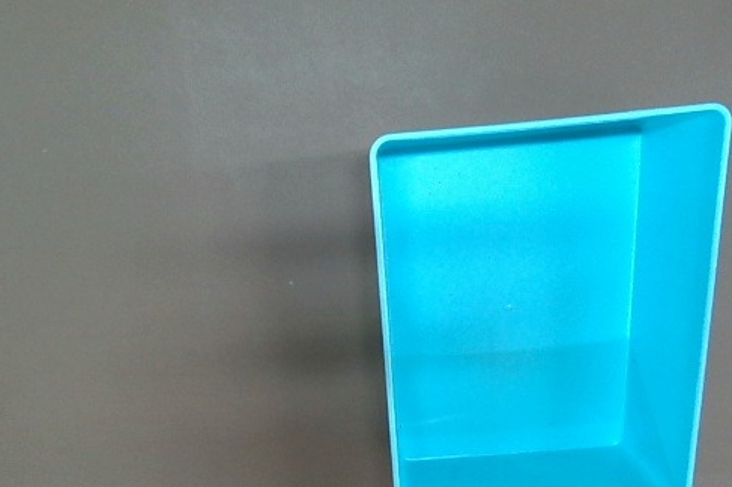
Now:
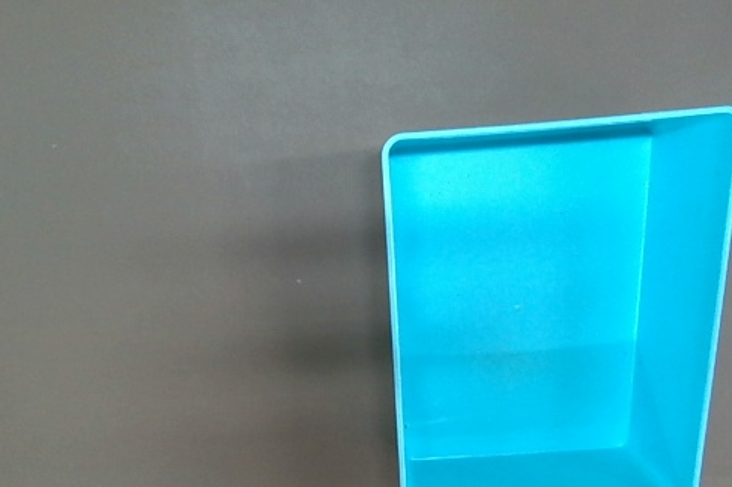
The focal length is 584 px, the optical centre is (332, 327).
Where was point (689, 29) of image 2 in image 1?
[676, 26]
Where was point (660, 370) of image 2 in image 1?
[653, 368]
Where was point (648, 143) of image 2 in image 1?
[638, 141]
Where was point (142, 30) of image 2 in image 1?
[130, 35]
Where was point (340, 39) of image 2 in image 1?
[328, 41]
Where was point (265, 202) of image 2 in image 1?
[256, 204]
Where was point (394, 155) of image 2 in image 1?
[382, 156]
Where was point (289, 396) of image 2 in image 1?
[283, 397]
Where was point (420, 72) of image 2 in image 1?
[408, 73]
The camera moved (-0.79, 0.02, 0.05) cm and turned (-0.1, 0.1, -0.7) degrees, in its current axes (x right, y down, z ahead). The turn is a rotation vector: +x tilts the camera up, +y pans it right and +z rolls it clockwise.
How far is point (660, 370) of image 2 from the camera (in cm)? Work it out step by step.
Match in image 1: (653, 368)
Lens distortion: small
Corrected for the turn = (653, 368) rotated by (0.1, -0.1, 0.7) degrees = (651, 371)
Disparity in x = 651 - 660 = -9 px, too small to triangulate
Depth: about 49.6 cm
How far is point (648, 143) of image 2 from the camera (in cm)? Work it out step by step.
Match in image 1: (638, 141)
Lens distortion: small
Corrected for the turn = (638, 141) rotated by (0.1, -0.1, 0.7) degrees = (639, 144)
Disparity in x = 639 - 648 = -9 px, too small to triangulate
Depth: about 47.9 cm
